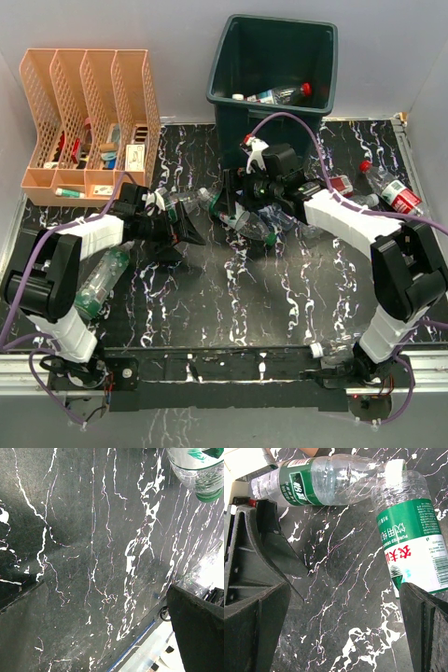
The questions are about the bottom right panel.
**Question:** Along the gripper's pointing direction, how far is the fingertip plane from the green-labelled bottle at pixel (416, 546)?
**Answer:** About 51 millimetres.

**Question:** Left or right of the claw is the green-labelled bottle at pixel (416, 546)?
**Answer:** Right.

